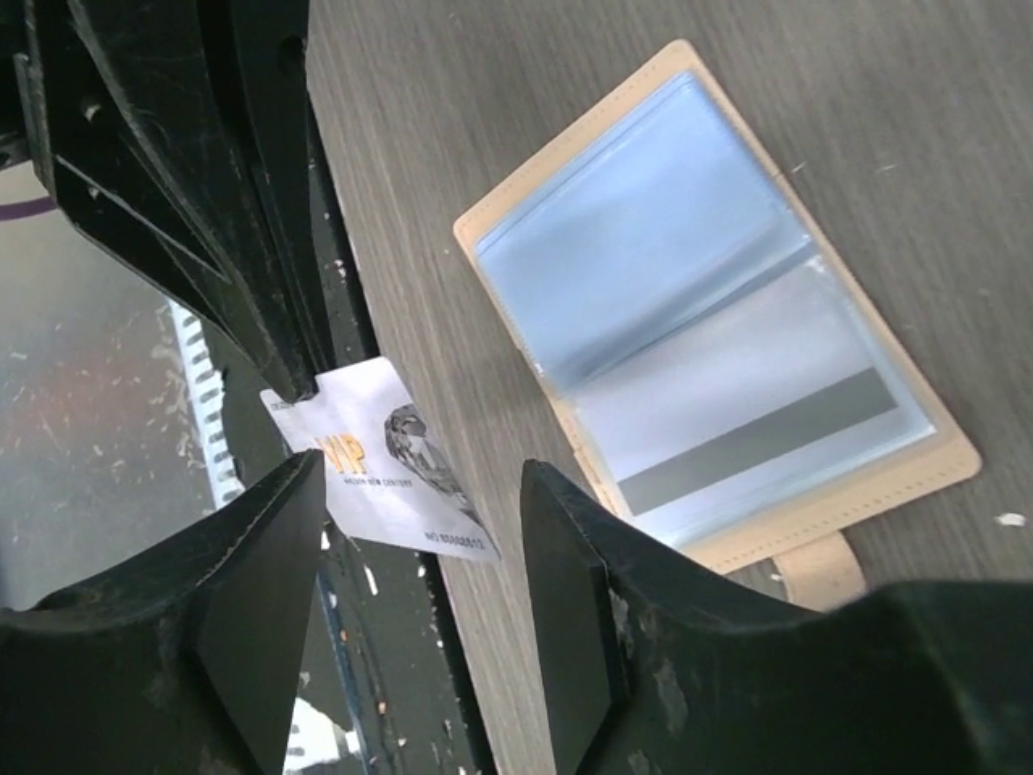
Question: relative to the white card, is the card holder at column 756, row 420 left or right in the picture?
Answer: right

Question: Is the card holder at column 756, row 420 narrow enough to grasp if the fingers open to 6.6 cm?
Answer: no

